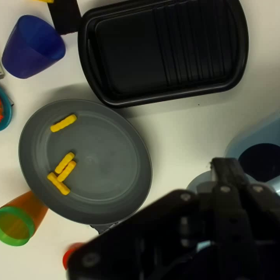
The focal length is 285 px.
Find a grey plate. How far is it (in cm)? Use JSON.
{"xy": [107, 155], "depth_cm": 55.3}
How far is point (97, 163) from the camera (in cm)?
56.3
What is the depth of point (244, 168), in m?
0.50
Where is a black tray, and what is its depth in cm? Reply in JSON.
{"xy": [161, 50], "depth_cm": 47.0}
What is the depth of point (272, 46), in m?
0.45
